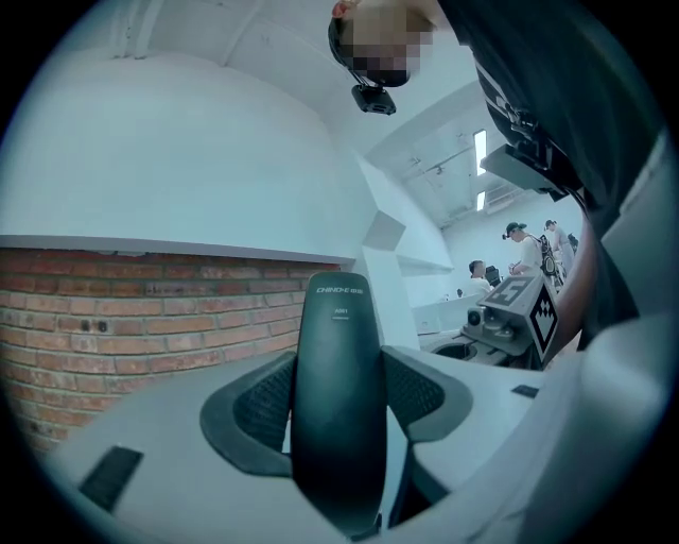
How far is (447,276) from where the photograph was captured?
387.5 cm

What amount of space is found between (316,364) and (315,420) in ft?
0.10

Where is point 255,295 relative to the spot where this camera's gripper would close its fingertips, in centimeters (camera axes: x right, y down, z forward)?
(-31.6, 3.4, 46.0)

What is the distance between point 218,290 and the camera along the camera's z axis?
48.0cm

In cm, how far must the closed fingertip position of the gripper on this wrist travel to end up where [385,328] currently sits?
73.8

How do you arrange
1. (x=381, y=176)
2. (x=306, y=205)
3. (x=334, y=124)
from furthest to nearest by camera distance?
(x=334, y=124), (x=381, y=176), (x=306, y=205)

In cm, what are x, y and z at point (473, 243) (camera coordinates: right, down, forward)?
(476.2, -100.8, 453.1)

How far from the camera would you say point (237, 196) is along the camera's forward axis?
484 mm

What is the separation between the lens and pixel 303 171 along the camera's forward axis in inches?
30.63

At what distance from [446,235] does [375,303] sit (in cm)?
601.5

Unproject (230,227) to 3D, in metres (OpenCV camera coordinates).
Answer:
(-0.333, -0.142, 0.445)

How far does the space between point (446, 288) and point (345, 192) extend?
353.8 cm

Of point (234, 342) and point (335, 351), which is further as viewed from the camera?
point (234, 342)

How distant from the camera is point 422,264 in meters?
1.98

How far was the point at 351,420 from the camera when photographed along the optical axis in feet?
0.21

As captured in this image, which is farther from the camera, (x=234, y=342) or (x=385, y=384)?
(x=234, y=342)

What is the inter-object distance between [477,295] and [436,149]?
2384 millimetres

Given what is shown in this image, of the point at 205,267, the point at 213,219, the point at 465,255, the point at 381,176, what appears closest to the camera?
the point at 213,219

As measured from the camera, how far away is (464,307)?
3.323 ft

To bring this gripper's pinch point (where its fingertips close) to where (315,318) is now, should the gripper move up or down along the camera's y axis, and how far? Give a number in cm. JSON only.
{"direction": "up", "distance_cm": 2.5}

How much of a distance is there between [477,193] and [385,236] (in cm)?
448.9

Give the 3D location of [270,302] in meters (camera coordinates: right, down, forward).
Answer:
(-0.262, 0.117, 0.605)

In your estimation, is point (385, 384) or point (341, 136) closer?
point (385, 384)

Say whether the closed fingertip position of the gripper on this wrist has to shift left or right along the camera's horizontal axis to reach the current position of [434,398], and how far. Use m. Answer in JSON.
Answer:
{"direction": "right", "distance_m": 0.029}

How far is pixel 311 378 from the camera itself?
77 millimetres

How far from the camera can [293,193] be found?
0.68 meters

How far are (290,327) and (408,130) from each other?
4.411 ft
